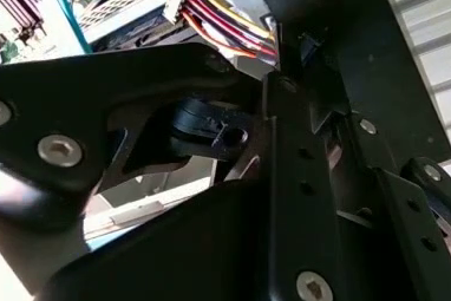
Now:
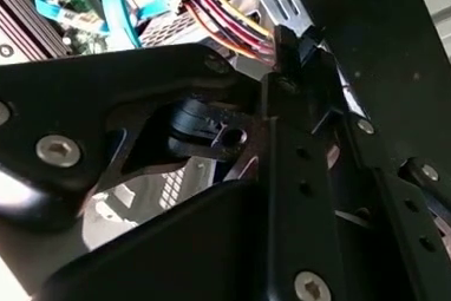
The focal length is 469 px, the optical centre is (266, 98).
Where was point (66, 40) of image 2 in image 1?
hidden
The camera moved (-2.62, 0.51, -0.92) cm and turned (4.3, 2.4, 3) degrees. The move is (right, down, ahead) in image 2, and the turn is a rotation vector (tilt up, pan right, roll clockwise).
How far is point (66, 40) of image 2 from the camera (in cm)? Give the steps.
In image 1: hidden, so can't triangulate
Estimated depth: about 33.7 cm
